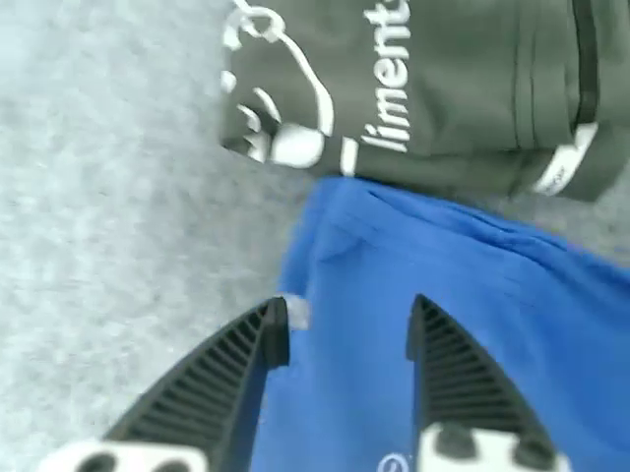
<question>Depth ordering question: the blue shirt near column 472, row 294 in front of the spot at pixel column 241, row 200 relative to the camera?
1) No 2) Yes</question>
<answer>2) Yes</answer>
